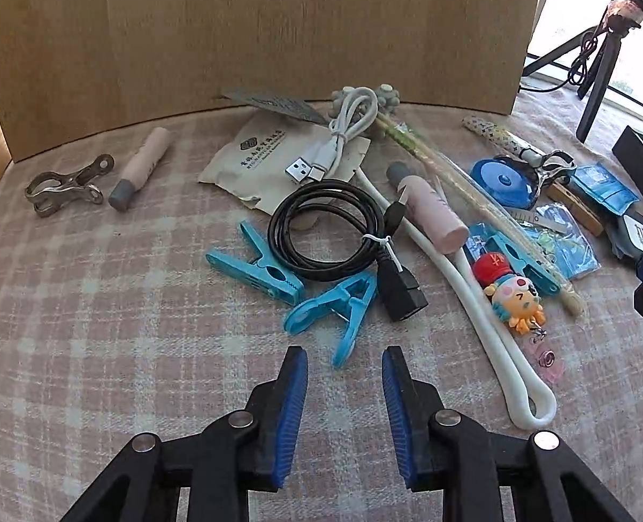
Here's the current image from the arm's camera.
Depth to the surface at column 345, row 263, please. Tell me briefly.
The surface at column 345, row 263 sits 0.156 m from the camera.

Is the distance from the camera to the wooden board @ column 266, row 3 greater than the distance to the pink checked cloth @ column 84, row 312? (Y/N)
Y.

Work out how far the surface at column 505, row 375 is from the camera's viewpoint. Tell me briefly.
The distance from the camera to the surface at column 505, row 375 is 0.135 m.

